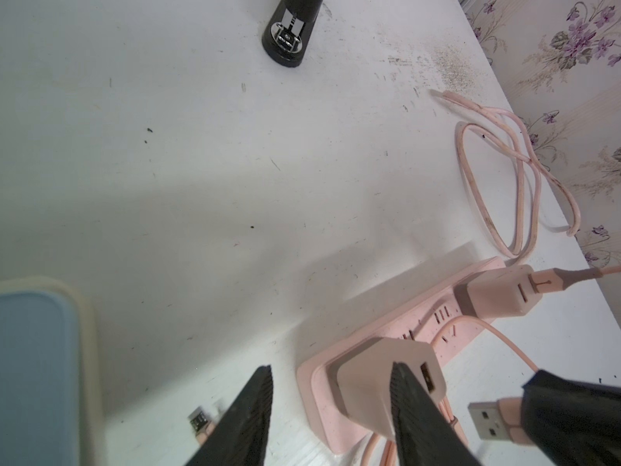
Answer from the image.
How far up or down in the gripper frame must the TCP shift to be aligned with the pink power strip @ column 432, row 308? Down: 5.0 centimeters.
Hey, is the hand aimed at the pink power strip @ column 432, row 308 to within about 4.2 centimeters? Nope.
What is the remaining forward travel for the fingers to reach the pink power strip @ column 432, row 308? Around 8.8 centimeters.
